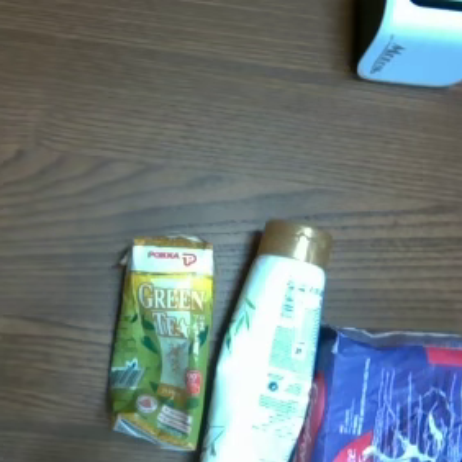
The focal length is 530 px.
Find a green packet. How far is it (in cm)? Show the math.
Position in the image: (163, 344)
Endpoints: (150, 440), (174, 238)
Size in pixels = sqrt((174 - 150)**2 + (440 - 238)**2) = 203 px
True size ~ 12.8 cm
Depth = focal length * true size / size in pixels = 530 * 12.8 / 203 = 33.4 cm
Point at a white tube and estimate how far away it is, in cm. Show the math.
Position in the image: (264, 371)
Endpoints: (217, 371), (309, 389)
Size in pixels = sqrt((309 - 217)**2 + (389 - 371)**2) = 94 px
True size ~ 6.1 cm
Depth = focal length * true size / size in pixels = 530 * 6.1 / 94 = 34.4 cm
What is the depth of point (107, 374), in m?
0.380
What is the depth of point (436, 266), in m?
0.408
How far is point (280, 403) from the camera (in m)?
0.350
